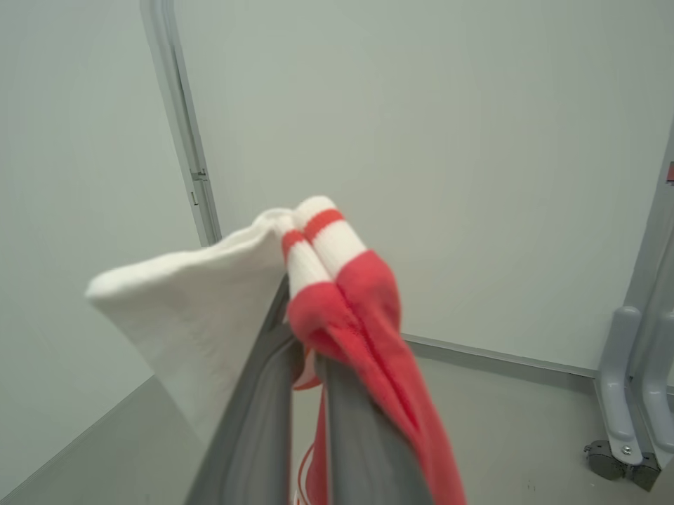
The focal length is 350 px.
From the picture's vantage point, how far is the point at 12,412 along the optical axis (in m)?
0.522

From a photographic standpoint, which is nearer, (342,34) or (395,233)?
(342,34)

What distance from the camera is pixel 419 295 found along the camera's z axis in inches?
32.93

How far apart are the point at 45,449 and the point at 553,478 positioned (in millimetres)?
923

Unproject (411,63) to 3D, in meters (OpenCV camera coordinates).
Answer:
(0.136, -0.349, 0.649)

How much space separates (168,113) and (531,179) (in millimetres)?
771

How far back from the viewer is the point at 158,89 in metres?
0.728

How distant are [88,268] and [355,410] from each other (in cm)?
74.0

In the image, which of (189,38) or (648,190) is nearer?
(648,190)

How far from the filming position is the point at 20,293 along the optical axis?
1.704ft

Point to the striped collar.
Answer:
(331, 246)

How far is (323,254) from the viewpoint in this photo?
0.085 meters

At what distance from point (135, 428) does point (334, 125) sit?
83.1cm

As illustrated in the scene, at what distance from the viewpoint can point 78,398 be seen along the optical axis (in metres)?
0.628

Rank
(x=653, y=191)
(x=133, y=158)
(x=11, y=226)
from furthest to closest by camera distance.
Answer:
(x=133, y=158), (x=653, y=191), (x=11, y=226)

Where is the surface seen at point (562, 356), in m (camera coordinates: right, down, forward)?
(0.467, 0.217, 0.764)

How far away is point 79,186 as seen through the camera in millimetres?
591

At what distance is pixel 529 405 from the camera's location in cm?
76.8
